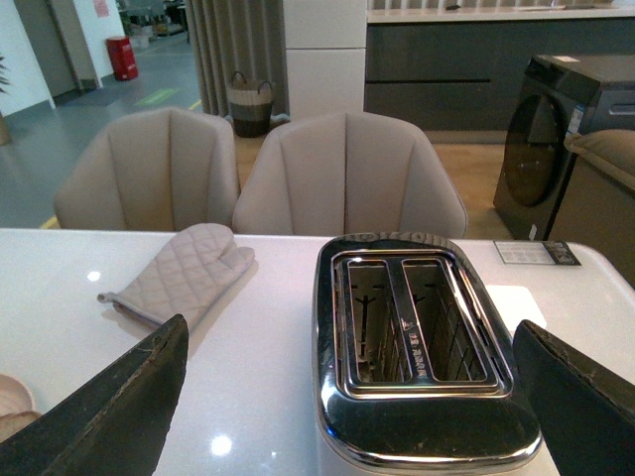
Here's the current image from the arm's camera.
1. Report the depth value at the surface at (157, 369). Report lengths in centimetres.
It's 8.2 centimetres away.
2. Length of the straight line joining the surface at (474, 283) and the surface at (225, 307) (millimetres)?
386 millimetres
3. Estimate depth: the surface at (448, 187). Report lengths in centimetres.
Close to 85.2 centimetres.
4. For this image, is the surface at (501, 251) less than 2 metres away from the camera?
Yep.
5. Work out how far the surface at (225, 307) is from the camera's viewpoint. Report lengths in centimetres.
About 61.3 centimetres.
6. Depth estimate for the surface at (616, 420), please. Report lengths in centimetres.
6.9 centimetres from the camera.
